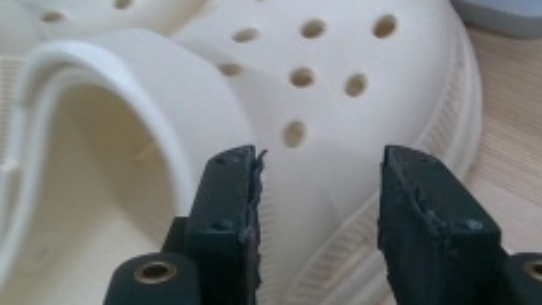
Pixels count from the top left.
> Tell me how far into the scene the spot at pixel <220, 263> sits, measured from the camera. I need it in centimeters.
7.4
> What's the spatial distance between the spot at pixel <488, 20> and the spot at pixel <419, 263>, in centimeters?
16.7
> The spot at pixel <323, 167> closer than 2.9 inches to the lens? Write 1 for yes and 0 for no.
0
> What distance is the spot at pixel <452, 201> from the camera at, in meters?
0.081
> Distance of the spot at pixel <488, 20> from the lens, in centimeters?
21.7
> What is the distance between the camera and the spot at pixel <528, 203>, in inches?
7.1
